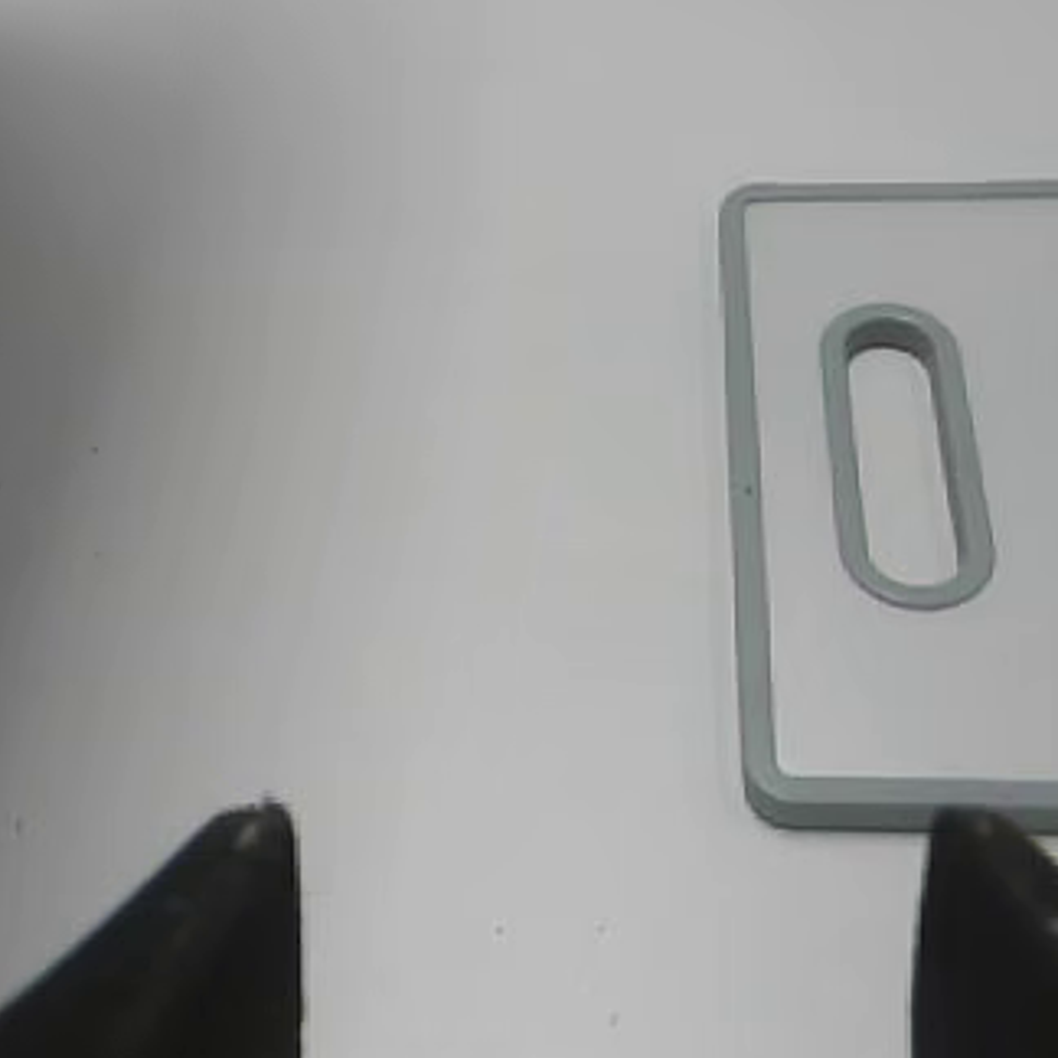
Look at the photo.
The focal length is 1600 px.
Q: i need the depth for the grey handle
I need it in mm.
A: 477 millimeters
Q: How wide is the grey handle, for grasping purposes in mm?
A: 41 millimeters
